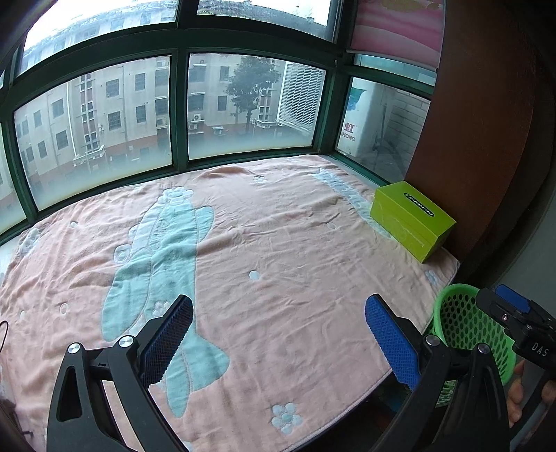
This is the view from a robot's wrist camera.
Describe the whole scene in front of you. A pink cloth with light blue shapes and paw prints covers a wide surface, with a bright green box near its right edge and a green basket beside it. Large dark-framed windows behind it look out on grey buildings and a tree. Black gripper jaws with blue inner surfaces reach in from the bottom, and part of a hand on a similar device shows at the right edge.
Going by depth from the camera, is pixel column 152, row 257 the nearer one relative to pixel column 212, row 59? yes
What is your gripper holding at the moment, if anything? Nothing
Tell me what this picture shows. It shows a pink and light blue patterned cloth spread over a flat surface beside large windows, with a bright green box, a green basket and black gripper jaws in view.
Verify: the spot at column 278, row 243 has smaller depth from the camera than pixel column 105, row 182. yes
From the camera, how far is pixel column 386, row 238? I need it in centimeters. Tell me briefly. Approximately 49 cm.
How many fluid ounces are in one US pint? 16 fluid ounces
